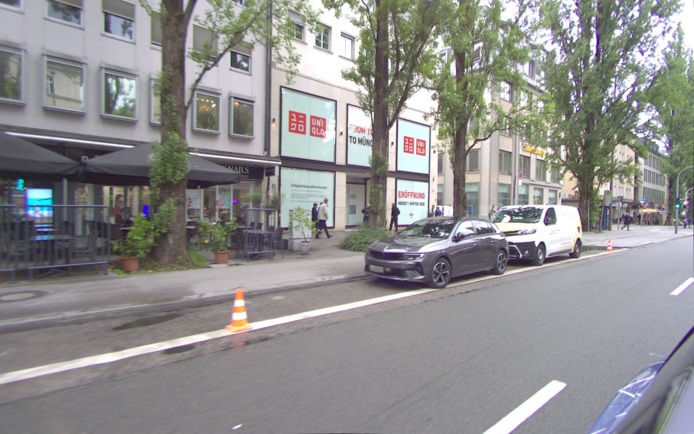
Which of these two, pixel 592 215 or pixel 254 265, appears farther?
pixel 592 215

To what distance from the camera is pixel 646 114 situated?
26502mm

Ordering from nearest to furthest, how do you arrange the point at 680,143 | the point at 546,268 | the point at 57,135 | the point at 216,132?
the point at 546,268, the point at 57,135, the point at 216,132, the point at 680,143

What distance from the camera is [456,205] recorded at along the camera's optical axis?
17.9 m

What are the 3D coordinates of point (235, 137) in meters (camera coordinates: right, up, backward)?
(-5.22, 3.53, -17.43)

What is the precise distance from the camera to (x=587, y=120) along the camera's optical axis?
2823 centimetres

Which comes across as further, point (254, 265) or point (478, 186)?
point (478, 186)

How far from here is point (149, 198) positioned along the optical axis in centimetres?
888

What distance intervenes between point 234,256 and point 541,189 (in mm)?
40754

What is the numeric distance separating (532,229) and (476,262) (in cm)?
382

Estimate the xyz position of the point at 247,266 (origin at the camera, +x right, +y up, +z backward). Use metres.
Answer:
(-2.35, -1.28, -8.91)

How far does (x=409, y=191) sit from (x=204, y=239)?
18.5m

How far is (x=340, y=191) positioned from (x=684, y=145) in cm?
5952

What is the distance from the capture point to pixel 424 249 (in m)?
7.14

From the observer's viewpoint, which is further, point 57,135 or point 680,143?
point 680,143

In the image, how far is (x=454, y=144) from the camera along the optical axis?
18.9 m

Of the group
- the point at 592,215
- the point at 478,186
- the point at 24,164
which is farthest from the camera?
the point at 478,186

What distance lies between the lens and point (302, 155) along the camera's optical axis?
19909 mm

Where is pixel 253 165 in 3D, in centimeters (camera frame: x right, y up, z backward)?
(-436, 224, -1763)

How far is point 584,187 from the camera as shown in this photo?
3000cm

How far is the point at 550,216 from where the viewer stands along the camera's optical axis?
11293 millimetres

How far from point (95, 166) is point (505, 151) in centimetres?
3495

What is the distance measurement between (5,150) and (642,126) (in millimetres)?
32333
